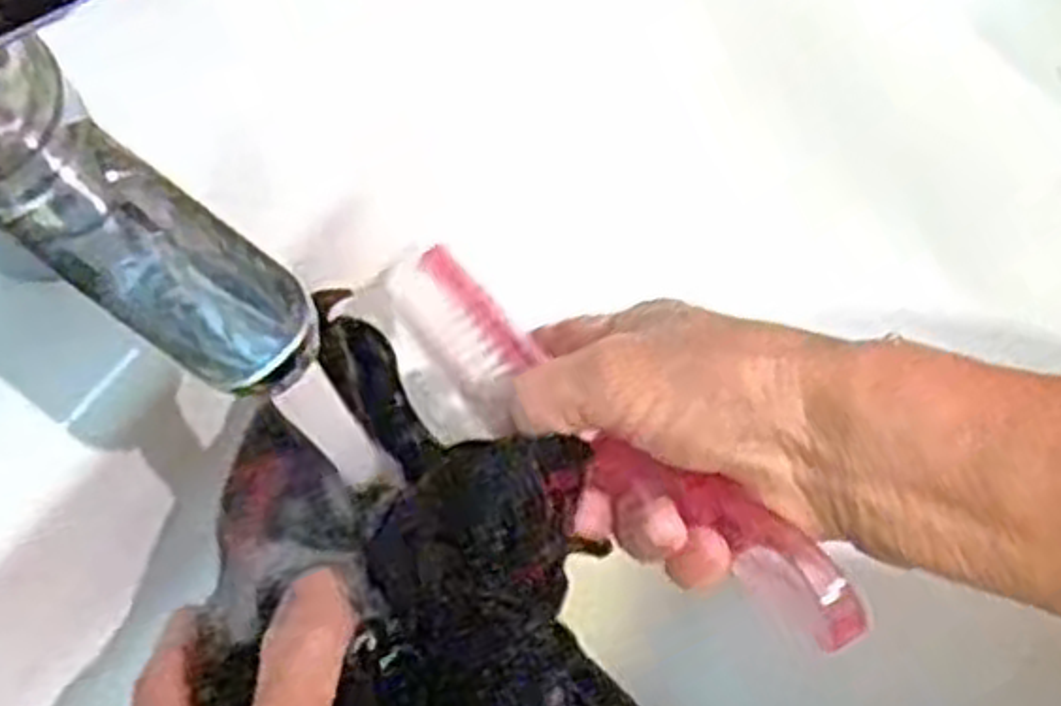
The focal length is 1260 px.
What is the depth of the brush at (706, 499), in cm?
35.4
